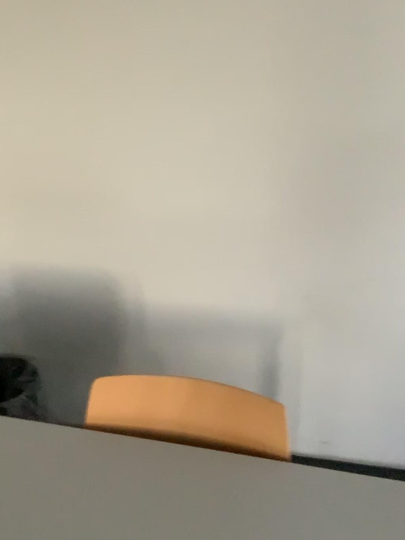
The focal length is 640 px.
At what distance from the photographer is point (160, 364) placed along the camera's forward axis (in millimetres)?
2204

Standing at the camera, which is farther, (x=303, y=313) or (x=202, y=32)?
(x=303, y=313)

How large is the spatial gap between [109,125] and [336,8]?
0.69 m

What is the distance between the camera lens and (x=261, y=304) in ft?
6.63

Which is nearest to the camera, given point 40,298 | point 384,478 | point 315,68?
point 384,478

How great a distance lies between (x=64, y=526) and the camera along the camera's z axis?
1032mm

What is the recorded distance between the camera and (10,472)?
3.77 feet

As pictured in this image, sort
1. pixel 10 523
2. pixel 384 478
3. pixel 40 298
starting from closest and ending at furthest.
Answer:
1. pixel 10 523
2. pixel 384 478
3. pixel 40 298

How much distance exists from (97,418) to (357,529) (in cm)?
55

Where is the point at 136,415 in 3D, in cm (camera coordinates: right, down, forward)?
(-13, 29, 128)

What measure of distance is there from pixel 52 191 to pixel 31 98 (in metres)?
0.28

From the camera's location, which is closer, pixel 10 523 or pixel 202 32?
pixel 10 523

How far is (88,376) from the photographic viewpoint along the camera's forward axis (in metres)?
2.27

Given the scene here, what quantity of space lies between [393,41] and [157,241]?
870 mm

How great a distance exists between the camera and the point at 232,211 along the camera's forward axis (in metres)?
1.91

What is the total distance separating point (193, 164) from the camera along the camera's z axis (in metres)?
1.88

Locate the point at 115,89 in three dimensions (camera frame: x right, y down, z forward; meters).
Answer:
(-0.25, -0.51, 1.83)

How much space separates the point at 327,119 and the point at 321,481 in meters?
1.00

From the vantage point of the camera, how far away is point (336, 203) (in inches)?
72.3

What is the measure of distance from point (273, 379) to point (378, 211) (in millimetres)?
659

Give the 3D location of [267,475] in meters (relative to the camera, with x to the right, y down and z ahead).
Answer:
(0.12, 0.37, 1.14)

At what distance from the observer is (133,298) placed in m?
2.11
